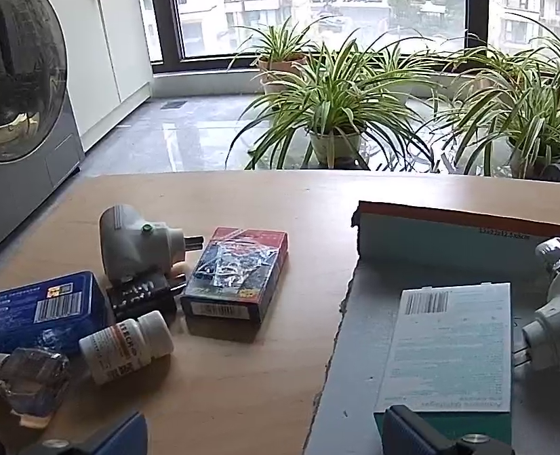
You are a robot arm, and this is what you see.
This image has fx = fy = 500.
depth check: pixel [510, 24] vs pixel [386, 304], which is farther
=> Pixel [510, 24].
Work out which of pixel [548, 234] and pixel [502, 291] is closer to the camera.
=> Pixel [502, 291].
Check which of pixel [122, 443] and pixel [378, 376] is farther from the camera.
=> Pixel [378, 376].
